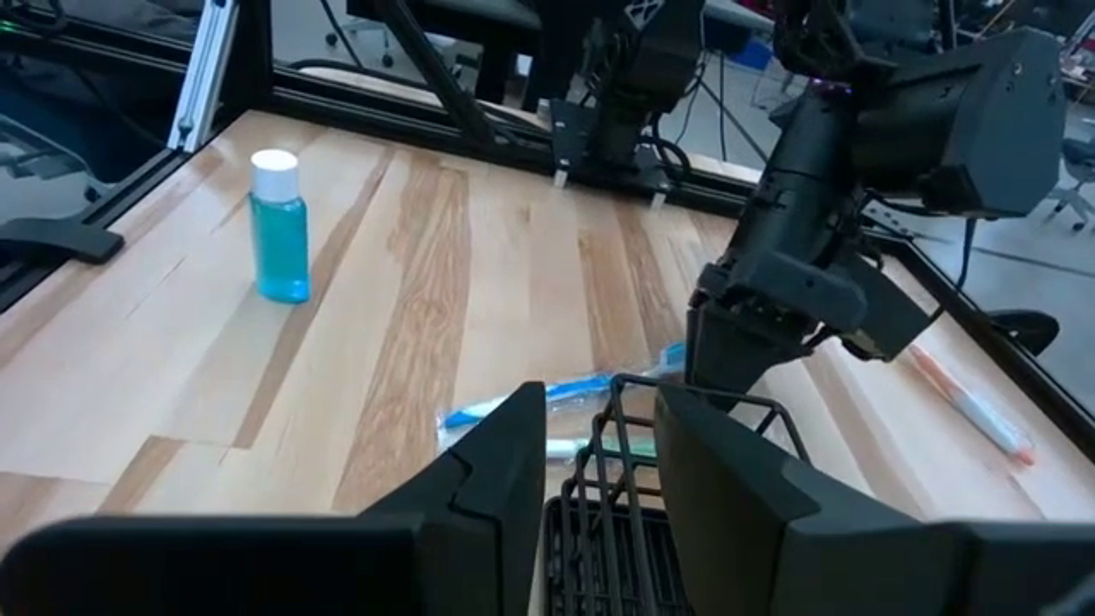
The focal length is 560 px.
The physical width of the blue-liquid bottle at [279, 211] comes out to 29 mm.
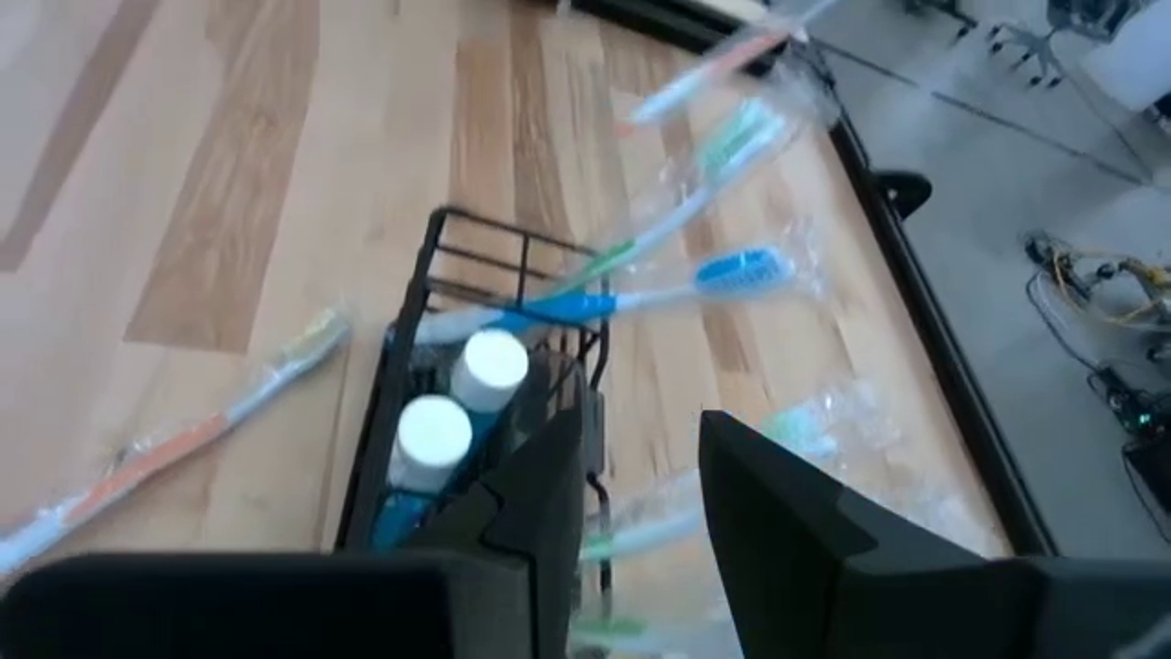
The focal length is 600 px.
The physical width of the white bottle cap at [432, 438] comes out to 21 mm.
